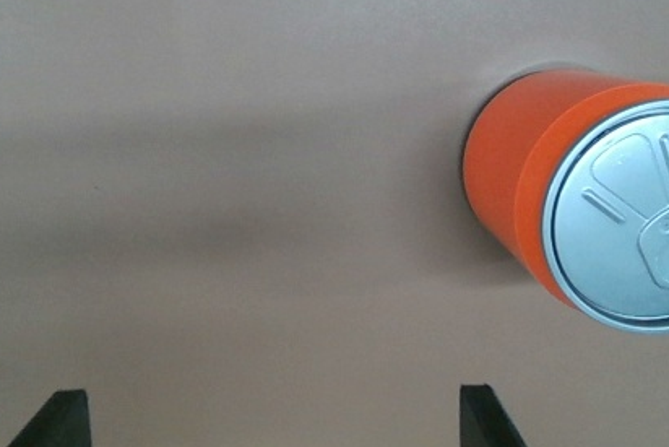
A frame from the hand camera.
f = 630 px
From the end effector fingertips to the orange can it is 34.4 cm.
